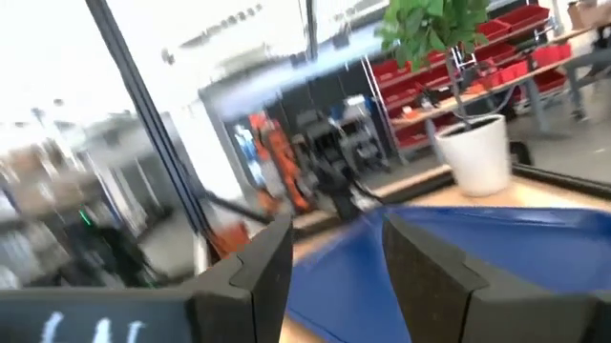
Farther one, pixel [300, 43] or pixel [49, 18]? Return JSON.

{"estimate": "pixel [300, 43]"}

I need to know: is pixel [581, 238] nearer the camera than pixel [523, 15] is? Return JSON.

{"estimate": true}

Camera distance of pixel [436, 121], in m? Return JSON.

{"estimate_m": 3.66}

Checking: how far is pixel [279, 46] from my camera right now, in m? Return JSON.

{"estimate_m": 4.44}

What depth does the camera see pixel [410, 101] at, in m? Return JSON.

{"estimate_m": 3.80}

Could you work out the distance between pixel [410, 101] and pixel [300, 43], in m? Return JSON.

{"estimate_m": 1.83}

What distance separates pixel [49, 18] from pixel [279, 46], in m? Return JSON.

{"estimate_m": 2.62}

